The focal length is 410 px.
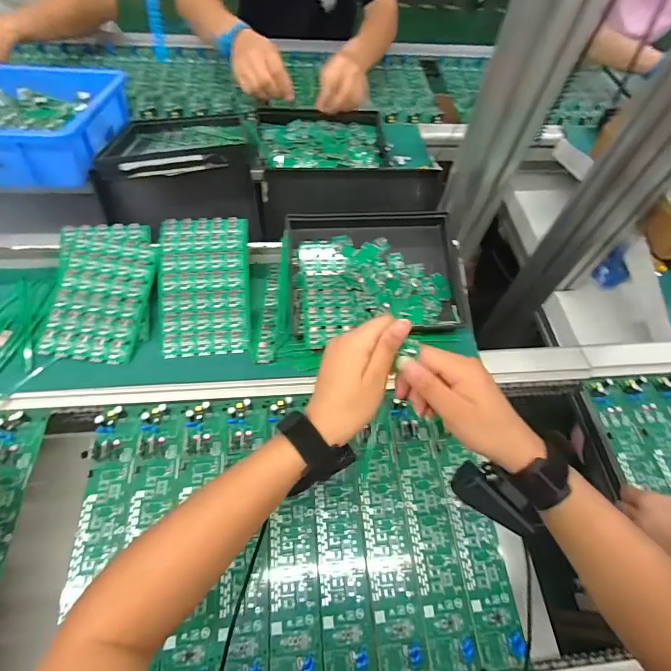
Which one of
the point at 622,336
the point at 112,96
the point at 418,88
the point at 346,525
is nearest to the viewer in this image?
the point at 346,525

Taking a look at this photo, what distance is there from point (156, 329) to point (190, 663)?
0.348 metres

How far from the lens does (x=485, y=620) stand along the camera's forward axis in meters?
0.395

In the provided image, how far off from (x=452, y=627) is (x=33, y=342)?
567 millimetres

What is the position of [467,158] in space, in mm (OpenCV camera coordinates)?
(189, -255, 584)

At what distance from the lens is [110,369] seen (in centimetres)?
49.3

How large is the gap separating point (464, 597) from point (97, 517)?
0.379m

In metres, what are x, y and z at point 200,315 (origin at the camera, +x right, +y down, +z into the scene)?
(-0.173, -0.026, 0.522)

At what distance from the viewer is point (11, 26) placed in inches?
29.98

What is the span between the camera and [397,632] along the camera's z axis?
385 mm

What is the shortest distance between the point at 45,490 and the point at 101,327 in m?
0.211

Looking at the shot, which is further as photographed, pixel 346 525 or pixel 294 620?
pixel 346 525

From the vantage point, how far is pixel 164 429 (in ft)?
1.513

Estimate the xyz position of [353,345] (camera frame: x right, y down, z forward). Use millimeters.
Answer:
(14, 8, 316)

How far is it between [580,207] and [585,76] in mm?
514

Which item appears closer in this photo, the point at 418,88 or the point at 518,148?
the point at 518,148

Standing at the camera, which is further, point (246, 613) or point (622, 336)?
point (622, 336)

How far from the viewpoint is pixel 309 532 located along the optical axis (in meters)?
0.424

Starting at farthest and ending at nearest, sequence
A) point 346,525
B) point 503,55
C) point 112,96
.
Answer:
point 112,96 → point 503,55 → point 346,525

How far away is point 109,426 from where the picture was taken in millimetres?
461

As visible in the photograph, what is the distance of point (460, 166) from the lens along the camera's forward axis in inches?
24.16

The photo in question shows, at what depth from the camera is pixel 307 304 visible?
0.516 meters

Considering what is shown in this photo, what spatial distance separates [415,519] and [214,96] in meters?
0.869
